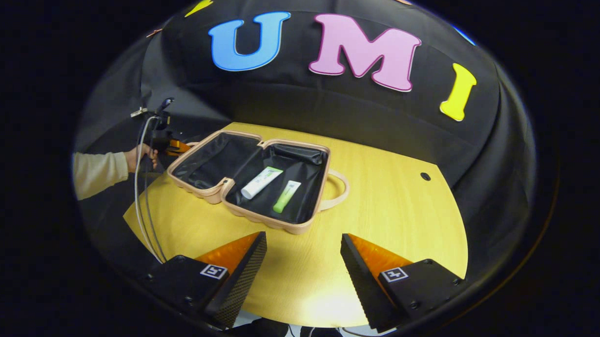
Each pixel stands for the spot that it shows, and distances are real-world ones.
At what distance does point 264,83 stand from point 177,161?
436mm

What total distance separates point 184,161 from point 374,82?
69.0cm

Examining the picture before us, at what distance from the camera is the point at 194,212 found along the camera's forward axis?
1.121ft

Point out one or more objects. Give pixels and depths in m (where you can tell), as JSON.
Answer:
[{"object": "white tube", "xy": [260, 183], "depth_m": 0.420}, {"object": "light sleeve", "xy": [97, 170]}, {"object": "green tube", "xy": [286, 196], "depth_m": 0.402}]

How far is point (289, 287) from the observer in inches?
8.85

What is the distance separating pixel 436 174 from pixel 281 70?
843mm

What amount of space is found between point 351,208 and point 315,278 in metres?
0.23

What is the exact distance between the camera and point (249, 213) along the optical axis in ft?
1.02

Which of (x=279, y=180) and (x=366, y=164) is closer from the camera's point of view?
(x=279, y=180)

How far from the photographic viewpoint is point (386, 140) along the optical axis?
598 millimetres

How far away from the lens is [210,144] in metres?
0.49

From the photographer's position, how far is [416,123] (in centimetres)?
47.3

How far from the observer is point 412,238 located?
306 mm

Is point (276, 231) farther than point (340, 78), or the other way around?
point (340, 78)

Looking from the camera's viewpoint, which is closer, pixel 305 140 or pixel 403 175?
pixel 403 175

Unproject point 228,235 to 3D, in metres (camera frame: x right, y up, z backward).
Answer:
(-0.169, -0.179, -0.308)

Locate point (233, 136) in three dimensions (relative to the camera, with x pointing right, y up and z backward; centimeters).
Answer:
(-25.3, 13.7, -54.3)

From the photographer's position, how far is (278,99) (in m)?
0.56
